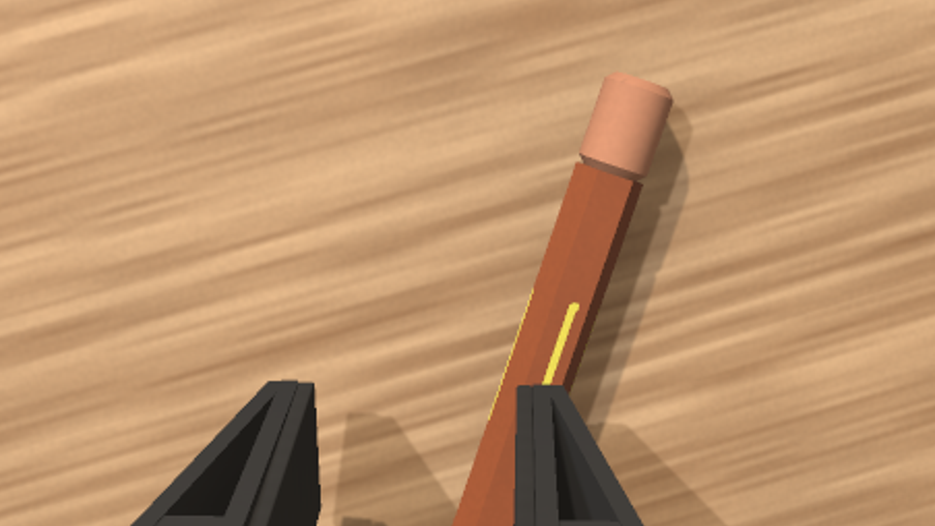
Operator: Is the separation between pixel (x=863, y=458) and the tool tip below 30 millimetres? Answer in JSON.
Robot: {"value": false}
Operator: Is the gripper's aim off the pencil by no more than 30 millimetres? Answer in JSON.
Robot: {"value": true}
Operator: What depth does the camera see the pencil at in millimeters? Answer in JSON.
Robot: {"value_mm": 142}
